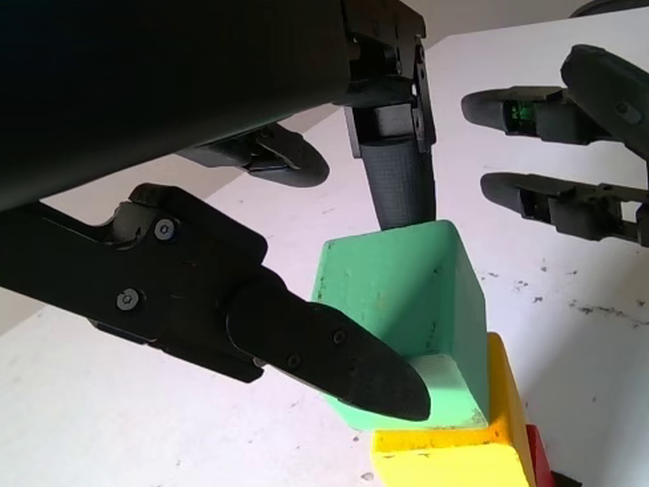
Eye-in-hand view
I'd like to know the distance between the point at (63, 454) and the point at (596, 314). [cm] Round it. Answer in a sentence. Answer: The distance is about 33 centimeters.
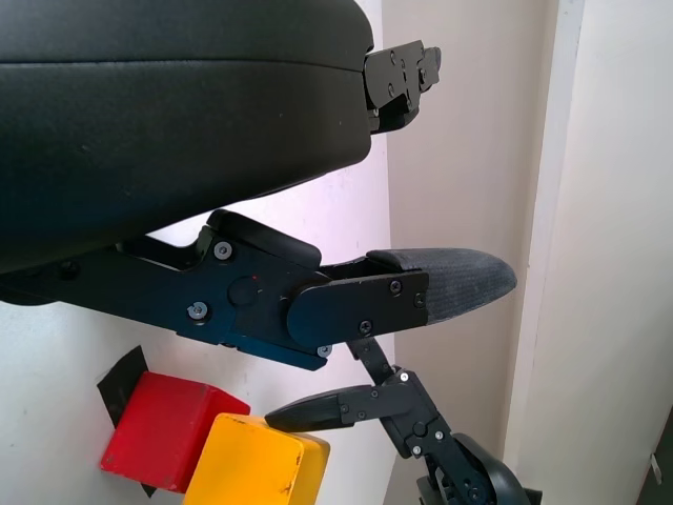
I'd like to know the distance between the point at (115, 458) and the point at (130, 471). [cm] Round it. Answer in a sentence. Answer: The distance is about 1 centimeter.
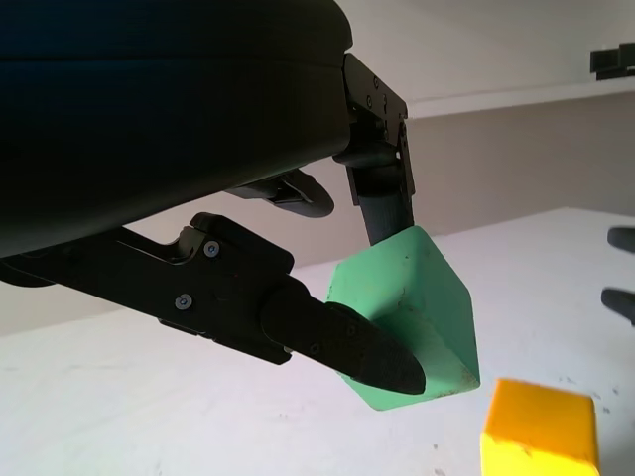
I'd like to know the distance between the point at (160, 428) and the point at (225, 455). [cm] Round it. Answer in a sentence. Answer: The distance is about 7 centimeters.
